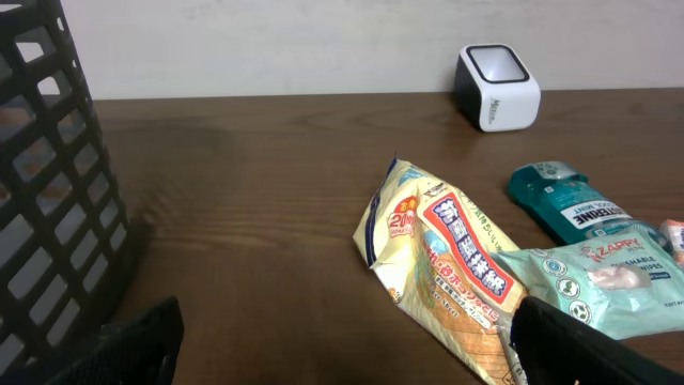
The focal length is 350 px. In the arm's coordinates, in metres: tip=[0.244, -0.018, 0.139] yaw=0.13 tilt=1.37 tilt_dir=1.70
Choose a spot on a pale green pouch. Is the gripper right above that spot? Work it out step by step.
Pale green pouch: at (609, 278)
Where the gripper would land: below the image
Offset right in the image ≈ 0.173 m
Offset up in the image ≈ 0.087 m
Image right, in the arm's axes = (cos(yaw), sin(yaw)) = (cos(0.13), sin(0.13)) = (0.992, 0.130)
Image up, in the arm's axes = (-sin(yaw), cos(yaw)) = (-0.130, 0.992)
Move = offset right × image right + offset up × image up = 0.173 × (0.992, 0.130) + 0.087 × (-0.130, 0.992) = (0.160, 0.109) m
Goal = tip + move = (0.244, -0.018) + (0.160, 0.109) = (0.404, 0.091) m
Distance to move = √(0.160² + 0.109²) = 0.194 m
Lined up (within 0.02 m)? 0.194 ≥ 0.02, so no
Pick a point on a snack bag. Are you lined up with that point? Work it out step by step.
Snack bag: at (425, 235)
Where the gripper would land: below the image
Offset right in the image ≈ 0.061 m
Offset up in the image ≈ 0.126 m
Image right, in the arm's axes = (cos(yaw), sin(yaw)) = (cos(0.13), sin(0.13)) = (0.992, 0.130)
Image up, in the arm's axes = (-sin(yaw), cos(yaw)) = (-0.130, 0.992)
Move = offset right × image right + offset up × image up = 0.061 × (0.992, 0.130) + 0.126 × (-0.130, 0.992) = (0.044, 0.133) m
Goal = tip + move = (0.244, -0.018) + (0.044, 0.133) = (0.288, 0.115) m
Distance to move = √(0.044² + 0.133²) = 0.140 m
Lined up (within 0.02 m)? 0.140 ≥ 0.02, so no
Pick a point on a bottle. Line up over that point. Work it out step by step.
Bottle: at (575, 214)
Where the gripper would land: below the image
Offset right in the image ≈ 0.205 m
Offset up in the image ≈ 0.174 m
Image right, in the arm's axes = (cos(yaw), sin(yaw)) = (cos(0.13), sin(0.13)) = (0.992, 0.130)
Image up, in the arm's axes = (-sin(yaw), cos(yaw)) = (-0.130, 0.992)
Move = offset right × image right + offset up × image up = 0.205 × (0.992, 0.130) + 0.174 × (-0.130, 0.992) = (0.181, 0.199) m
Goal = tip + move = (0.244, -0.018) + (0.181, 0.199) = (0.425, 0.181) m
Distance to move = √(0.181² + 0.199²) = 0.269 m
Lined up already (within 0.02 m)? 0.269 ≥ 0.02, so no
